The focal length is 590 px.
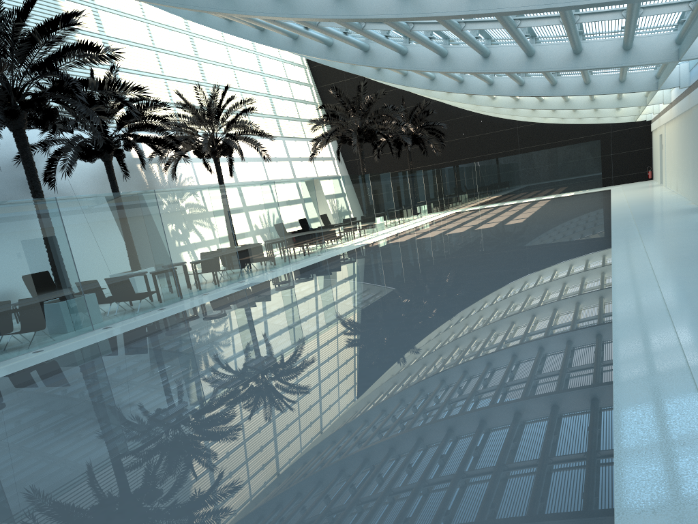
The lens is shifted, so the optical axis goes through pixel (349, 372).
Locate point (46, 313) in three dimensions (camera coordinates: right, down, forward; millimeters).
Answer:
(-5659, -1107, 11125)

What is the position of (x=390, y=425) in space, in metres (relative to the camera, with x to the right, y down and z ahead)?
(0.33, 0.42, 4.69)

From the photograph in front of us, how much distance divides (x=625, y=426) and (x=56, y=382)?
7.25 m

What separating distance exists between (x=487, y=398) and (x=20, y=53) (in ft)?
36.9

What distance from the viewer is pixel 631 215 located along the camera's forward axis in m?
16.9

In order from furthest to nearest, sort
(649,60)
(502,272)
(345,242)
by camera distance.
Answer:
(345,242) → (649,60) → (502,272)

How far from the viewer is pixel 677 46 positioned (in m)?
11.9

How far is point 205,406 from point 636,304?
511cm

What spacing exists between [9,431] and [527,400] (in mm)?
5230

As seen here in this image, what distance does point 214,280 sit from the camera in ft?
51.9

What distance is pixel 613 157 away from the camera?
113 ft

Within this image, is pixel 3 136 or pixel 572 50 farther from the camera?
pixel 3 136

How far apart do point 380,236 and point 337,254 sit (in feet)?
19.0

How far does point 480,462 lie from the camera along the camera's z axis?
3.82 m

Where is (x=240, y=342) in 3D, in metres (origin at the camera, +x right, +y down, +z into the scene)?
(-1.60, -0.45, 8.80)

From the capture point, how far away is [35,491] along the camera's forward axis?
4.57 metres

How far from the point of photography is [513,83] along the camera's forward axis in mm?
18572

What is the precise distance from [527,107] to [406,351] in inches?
836

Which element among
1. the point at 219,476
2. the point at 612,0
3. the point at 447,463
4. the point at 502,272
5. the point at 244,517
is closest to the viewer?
the point at 244,517

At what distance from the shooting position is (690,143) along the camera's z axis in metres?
17.9

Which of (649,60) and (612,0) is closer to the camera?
(612,0)

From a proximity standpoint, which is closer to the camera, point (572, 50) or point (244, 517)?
point (244, 517)

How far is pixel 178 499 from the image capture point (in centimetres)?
403
